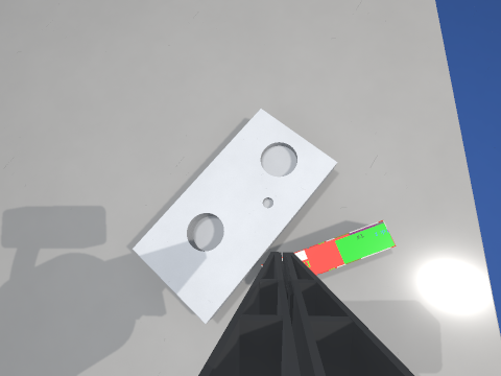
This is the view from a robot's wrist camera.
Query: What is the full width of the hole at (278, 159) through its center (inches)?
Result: ~1.3 in
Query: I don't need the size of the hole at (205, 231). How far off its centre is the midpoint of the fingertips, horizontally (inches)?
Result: ~2.6 in
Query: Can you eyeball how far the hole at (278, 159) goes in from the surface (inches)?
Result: ~0.3 in
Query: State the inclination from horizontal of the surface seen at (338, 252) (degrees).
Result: ~0 deg
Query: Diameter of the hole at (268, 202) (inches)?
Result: ~0.4 in
